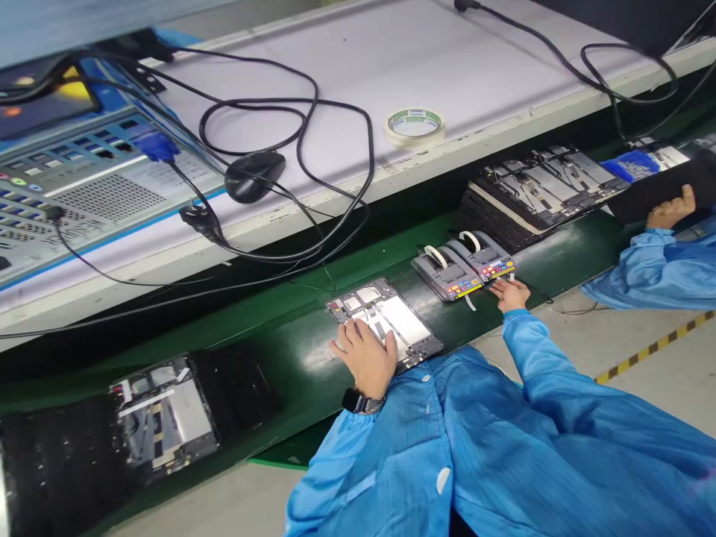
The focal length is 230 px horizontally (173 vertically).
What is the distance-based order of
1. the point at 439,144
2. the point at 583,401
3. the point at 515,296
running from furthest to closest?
the point at 515,296
the point at 439,144
the point at 583,401

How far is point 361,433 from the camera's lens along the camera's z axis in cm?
35.9

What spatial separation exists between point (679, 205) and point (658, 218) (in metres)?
0.055

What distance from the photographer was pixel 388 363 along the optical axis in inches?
16.53

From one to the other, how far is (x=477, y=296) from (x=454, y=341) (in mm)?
188

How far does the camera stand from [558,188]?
1.472 feet

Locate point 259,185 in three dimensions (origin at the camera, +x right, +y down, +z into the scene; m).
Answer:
(-0.133, -0.156, 0.374)

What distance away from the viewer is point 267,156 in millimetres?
377

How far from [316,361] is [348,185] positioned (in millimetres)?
648

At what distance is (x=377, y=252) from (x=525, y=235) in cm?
45.4

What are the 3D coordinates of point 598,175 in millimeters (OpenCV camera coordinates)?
(591, -309, 466)

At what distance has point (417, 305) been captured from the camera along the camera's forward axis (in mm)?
698

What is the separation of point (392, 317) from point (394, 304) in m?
0.036

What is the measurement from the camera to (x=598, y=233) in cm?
62.7

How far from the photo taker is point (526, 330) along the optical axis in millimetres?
409

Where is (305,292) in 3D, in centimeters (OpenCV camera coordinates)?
(-15.7, 10.1, 79.5)

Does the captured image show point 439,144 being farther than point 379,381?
No

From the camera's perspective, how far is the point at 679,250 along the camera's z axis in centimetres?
48.9

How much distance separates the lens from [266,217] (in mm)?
365

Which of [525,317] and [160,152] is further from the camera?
[525,317]

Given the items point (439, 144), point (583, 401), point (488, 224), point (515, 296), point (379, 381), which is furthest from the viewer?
point (488, 224)

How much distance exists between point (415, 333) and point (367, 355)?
0.112m

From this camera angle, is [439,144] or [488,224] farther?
[488,224]
